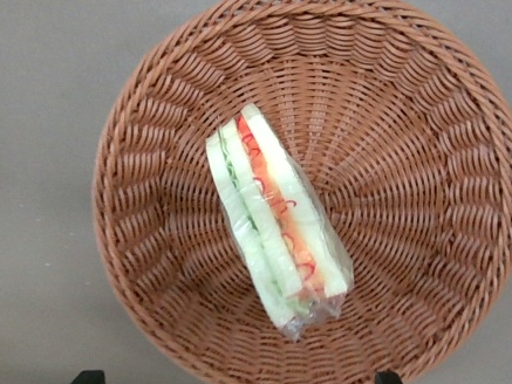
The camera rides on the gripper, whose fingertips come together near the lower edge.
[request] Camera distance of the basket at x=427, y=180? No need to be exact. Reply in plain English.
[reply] The basket sits about 34cm away.
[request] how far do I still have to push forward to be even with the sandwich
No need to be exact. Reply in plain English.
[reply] That'd be 10cm.
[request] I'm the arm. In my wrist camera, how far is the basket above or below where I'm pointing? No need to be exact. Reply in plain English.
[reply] A correction of 6cm up.
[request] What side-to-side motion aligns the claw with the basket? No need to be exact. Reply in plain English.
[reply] Just about 13cm right.
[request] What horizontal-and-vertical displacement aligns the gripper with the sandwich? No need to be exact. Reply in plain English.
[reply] 1cm right and 4cm up, then it's aligned.
